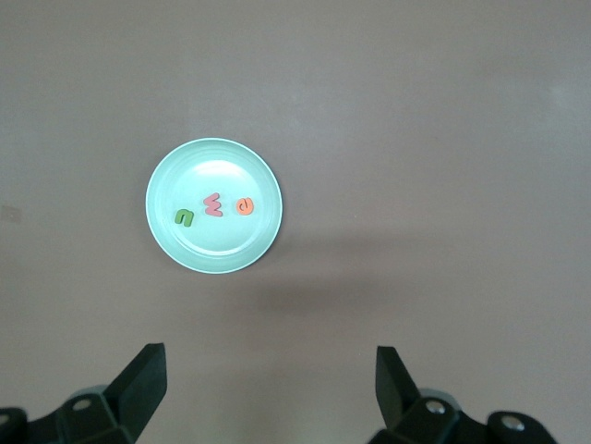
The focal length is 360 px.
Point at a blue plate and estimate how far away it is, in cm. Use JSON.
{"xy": [214, 207], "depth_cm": 53.8}
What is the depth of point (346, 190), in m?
0.546
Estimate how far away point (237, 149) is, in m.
0.519
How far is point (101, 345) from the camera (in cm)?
57.5
